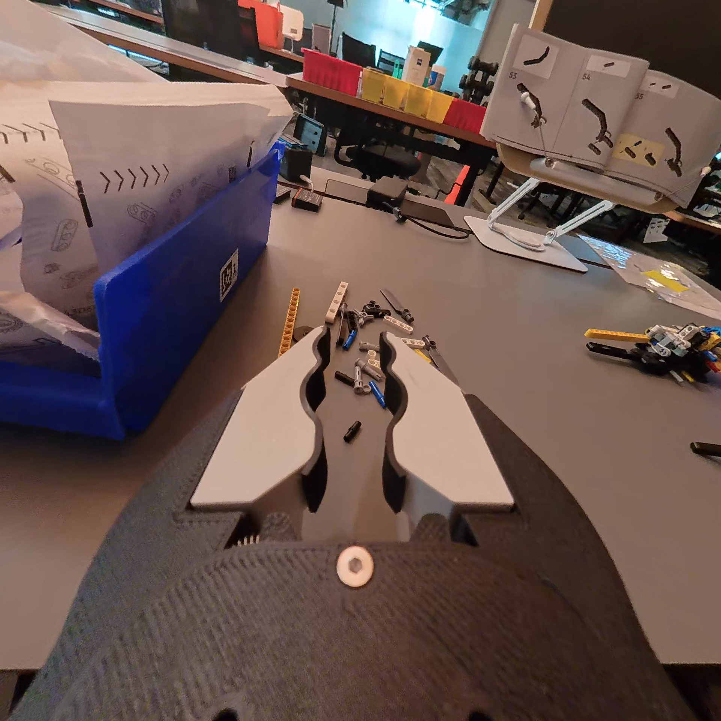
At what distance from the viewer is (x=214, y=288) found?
216 mm

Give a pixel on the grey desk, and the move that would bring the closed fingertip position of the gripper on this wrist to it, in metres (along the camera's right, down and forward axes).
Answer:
(507,370), offset (0.143, 0.024, 0.142)

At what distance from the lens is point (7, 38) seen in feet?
0.396

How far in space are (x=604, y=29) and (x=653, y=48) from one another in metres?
0.073

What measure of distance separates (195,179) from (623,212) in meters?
6.345

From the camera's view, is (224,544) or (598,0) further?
(598,0)

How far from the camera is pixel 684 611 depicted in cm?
17.2

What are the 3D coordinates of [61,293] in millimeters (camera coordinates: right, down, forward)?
(-153, -34, 155)

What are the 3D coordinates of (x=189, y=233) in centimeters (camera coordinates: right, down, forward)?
(-8.5, -6.3, 15.0)

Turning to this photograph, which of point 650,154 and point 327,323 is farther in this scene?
point 650,154

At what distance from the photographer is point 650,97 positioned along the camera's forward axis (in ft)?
1.349

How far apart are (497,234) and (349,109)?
135.5 cm

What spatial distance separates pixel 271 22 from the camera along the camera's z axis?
2799mm

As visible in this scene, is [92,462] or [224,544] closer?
[224,544]

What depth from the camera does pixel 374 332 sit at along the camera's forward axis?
289 mm

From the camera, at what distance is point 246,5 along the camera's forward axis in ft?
8.604

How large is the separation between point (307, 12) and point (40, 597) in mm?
6441

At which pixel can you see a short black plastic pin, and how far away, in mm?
(352,431), 198 mm

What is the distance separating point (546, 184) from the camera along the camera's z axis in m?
3.539
